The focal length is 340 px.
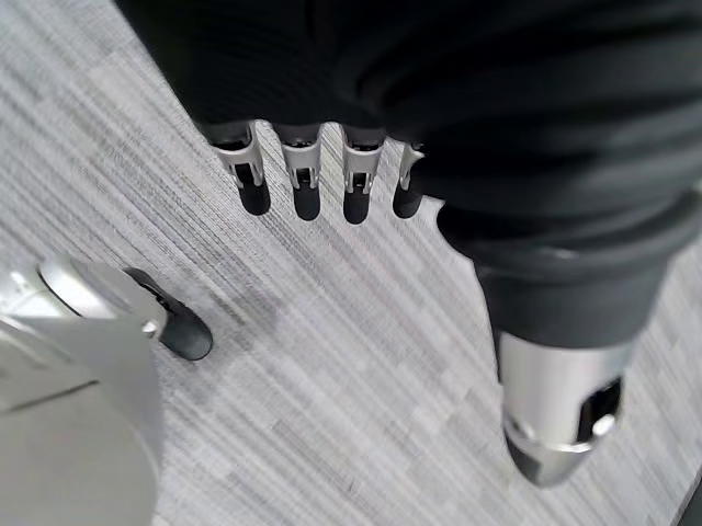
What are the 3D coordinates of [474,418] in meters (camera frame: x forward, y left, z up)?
(0.776, -0.264, -0.305)

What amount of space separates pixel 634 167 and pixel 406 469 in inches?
31.18

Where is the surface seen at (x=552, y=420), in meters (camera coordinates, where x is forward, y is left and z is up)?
(0.072, -0.041, -0.029)

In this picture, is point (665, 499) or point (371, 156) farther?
point (665, 499)

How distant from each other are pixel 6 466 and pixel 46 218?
54.6 cm

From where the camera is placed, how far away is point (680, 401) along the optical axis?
1.059m

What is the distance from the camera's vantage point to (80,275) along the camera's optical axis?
0.247 meters

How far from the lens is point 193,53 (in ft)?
0.245

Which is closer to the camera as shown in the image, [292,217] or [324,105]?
[324,105]

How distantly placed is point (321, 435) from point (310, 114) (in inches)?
25.77

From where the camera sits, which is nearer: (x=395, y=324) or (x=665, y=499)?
(x=395, y=324)

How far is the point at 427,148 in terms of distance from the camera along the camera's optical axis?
2.48 inches

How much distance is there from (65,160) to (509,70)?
66.4 centimetres

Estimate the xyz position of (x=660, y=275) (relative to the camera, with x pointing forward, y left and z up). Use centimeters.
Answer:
(6.0, -5.3, 0.1)

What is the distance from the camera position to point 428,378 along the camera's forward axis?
0.730 m

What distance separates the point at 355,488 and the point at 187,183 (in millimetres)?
641

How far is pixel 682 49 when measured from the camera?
0.122 feet

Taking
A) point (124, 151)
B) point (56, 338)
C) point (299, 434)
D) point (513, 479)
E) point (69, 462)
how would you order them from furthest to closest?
point (513, 479), point (299, 434), point (124, 151), point (56, 338), point (69, 462)

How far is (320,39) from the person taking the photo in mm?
62

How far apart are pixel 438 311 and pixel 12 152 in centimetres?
75.2

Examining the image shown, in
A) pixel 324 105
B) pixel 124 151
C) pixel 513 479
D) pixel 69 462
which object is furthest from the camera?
pixel 513 479

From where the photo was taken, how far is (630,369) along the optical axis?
0.961 meters

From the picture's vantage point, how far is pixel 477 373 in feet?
2.541
